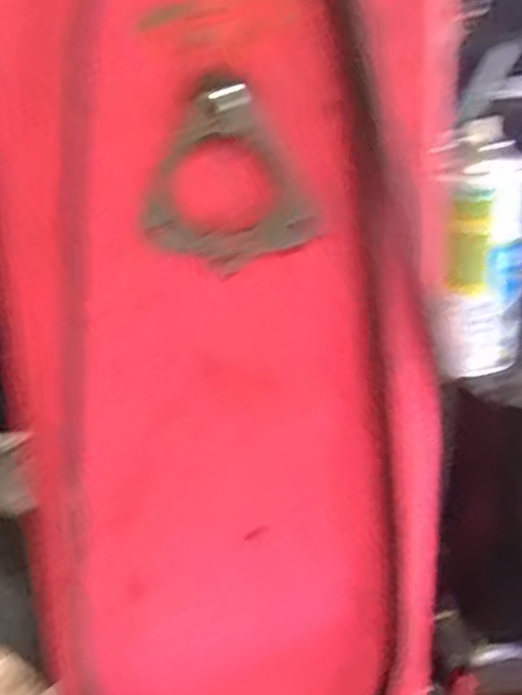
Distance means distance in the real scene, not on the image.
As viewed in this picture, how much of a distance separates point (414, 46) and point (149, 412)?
28.5 centimetres

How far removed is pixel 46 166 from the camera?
47.8 cm

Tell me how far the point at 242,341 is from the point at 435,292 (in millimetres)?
134

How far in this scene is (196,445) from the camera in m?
0.57

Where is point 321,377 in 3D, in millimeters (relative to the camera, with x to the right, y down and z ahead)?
(40, 19, 544)

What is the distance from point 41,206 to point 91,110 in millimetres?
66

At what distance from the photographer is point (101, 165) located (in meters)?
0.48

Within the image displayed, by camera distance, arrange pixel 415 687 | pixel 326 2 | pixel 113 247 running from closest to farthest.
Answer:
pixel 326 2, pixel 113 247, pixel 415 687

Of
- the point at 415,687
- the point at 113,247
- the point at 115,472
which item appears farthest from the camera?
the point at 415,687

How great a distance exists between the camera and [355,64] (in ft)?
1.52

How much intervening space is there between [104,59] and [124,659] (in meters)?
0.43

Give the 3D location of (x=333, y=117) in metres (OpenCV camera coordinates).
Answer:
(0.043, -0.136, 0.472)

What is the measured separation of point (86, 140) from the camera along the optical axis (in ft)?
1.56

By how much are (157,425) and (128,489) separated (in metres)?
0.05

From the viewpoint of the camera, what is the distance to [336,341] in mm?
529

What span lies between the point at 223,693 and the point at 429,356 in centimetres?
32.1

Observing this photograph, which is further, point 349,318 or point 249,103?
point 349,318

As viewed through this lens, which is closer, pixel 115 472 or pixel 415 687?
pixel 115 472

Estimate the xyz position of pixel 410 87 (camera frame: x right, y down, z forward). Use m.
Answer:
(0.089, -0.155, 0.475)

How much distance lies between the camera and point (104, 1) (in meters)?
0.45

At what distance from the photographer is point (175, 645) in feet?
2.10

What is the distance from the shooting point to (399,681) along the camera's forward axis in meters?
0.67

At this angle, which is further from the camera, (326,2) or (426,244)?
(426,244)
